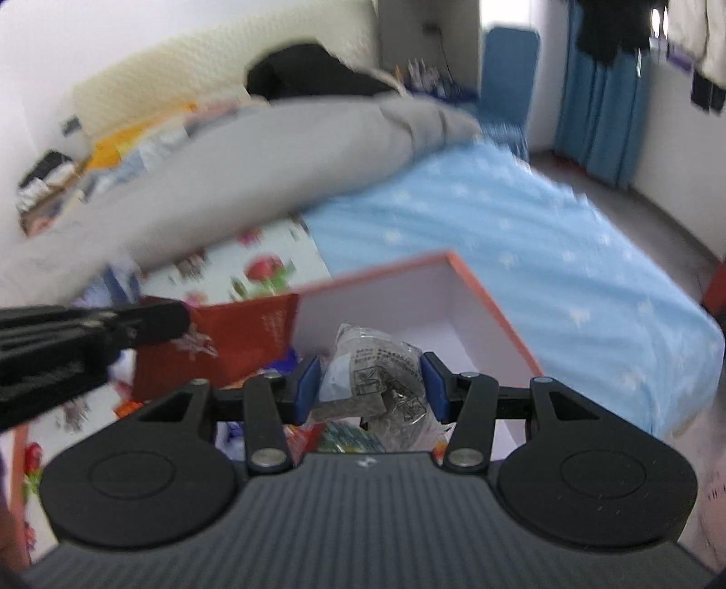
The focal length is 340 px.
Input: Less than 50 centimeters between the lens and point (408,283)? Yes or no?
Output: yes
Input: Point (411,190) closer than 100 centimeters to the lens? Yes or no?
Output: yes
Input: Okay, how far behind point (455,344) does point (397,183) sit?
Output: 31.4 centimeters
